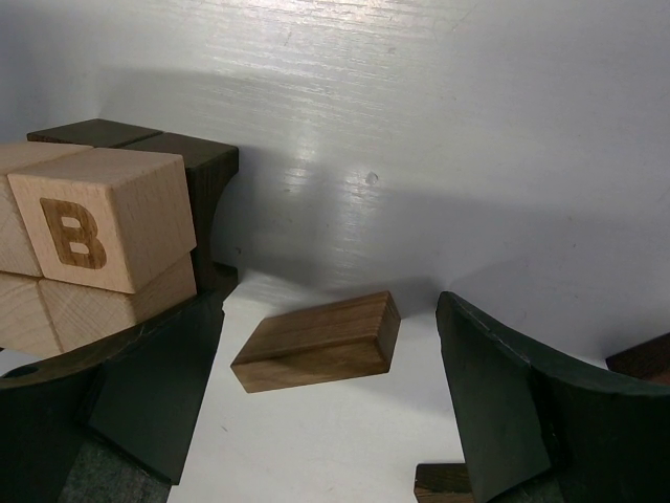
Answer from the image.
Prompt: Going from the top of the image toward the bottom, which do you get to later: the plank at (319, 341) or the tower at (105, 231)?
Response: The plank.

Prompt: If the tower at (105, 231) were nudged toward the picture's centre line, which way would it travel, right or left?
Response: Right.

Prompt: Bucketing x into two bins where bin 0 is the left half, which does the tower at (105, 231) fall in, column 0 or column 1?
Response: Column 0.

